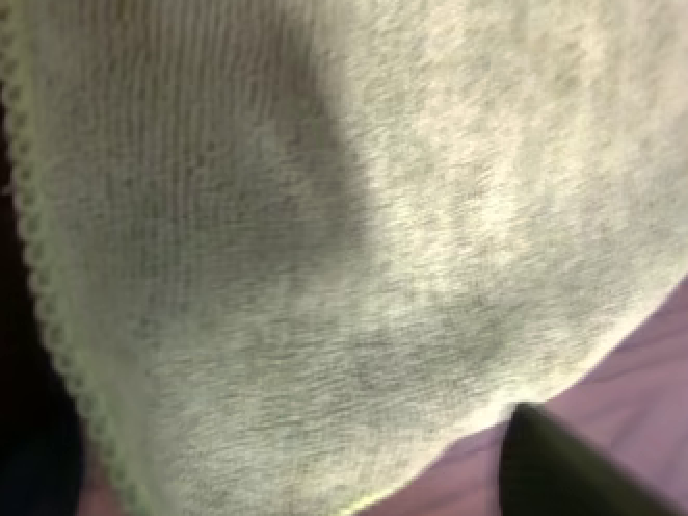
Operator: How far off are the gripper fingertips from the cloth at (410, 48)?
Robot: about 7.5 centimetres
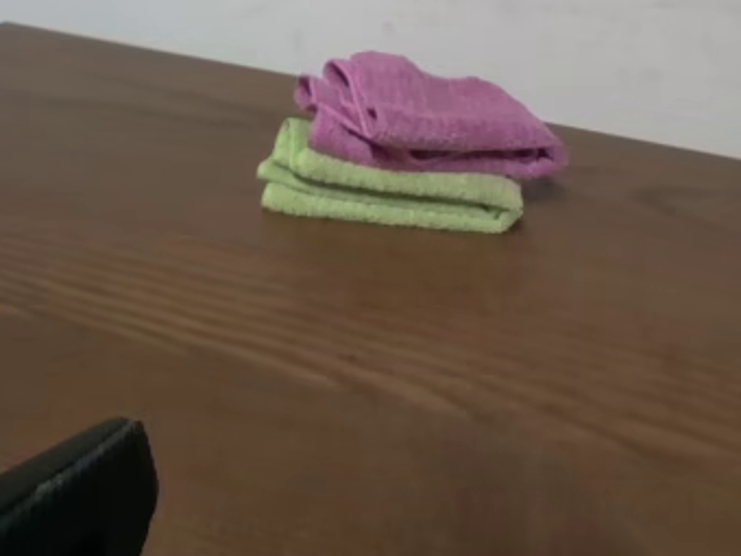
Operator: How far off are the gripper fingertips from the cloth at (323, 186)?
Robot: about 35.6 centimetres
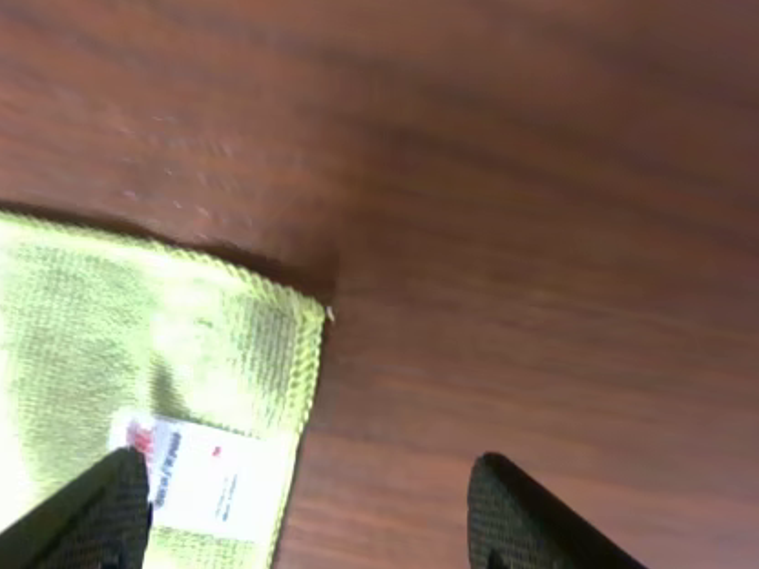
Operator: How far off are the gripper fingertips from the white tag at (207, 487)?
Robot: about 5.0 centimetres
